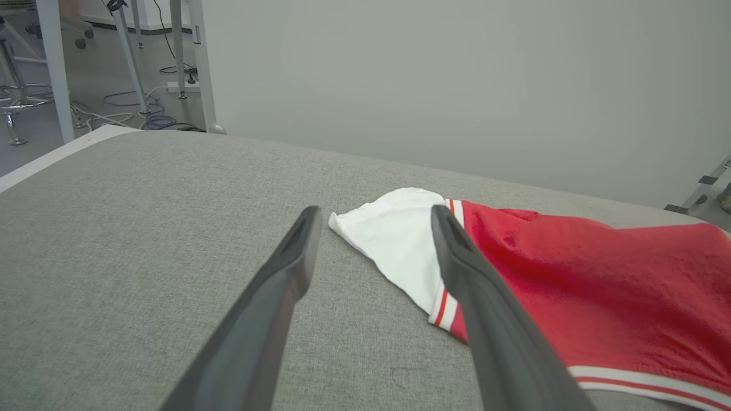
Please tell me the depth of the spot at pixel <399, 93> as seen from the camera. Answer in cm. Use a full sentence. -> The range from the camera to the spot at pixel <399, 93> is 58.1 centimeters.
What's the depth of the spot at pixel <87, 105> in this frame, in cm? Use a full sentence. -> Along the camera's viewing axis, the spot at pixel <87, 105> is 118.5 centimeters out.
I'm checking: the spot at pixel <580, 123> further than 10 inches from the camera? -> yes
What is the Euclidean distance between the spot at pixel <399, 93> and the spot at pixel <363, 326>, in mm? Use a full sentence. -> The spot at pixel <363, 326> lies at a distance from the spot at pixel <399, 93> of about 499 millimeters.
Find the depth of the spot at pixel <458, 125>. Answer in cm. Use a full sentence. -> The spot at pixel <458, 125> has a depth from the camera of 60.5 centimeters.
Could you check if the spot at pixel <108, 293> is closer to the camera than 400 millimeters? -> yes
